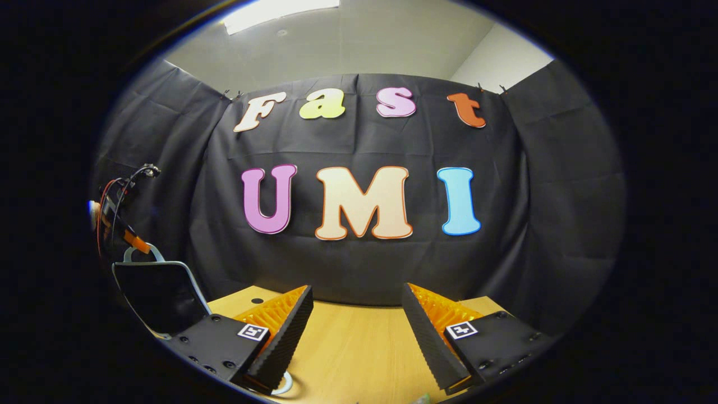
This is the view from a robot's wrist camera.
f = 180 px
Prompt: Which of the two, point (x=221, y=178) or point (x=478, y=305), is further from the camera?
Response: point (x=221, y=178)

Prompt: Point (x=327, y=150) from point (x=325, y=193), distance?
Response: roughly 20.6 cm

Prompt: Determine whether point (x=325, y=193) is located at a distance greater than 120 cm from the camera. Yes or no?
Response: no

Prompt: What depth does the camera see point (x=355, y=164) at?
Response: roughly 67.3 cm

Prompt: Checking: how far is point (x=327, y=150) from my camera right now?
Response: roughly 68.6 cm

Prompt: Let me check the distance from point (x=478, y=305) to point (x=355, y=164).
Response: roughly 86.3 cm

Prompt: depth from camera for point (x=220, y=225)
Response: roughly 65.4 cm

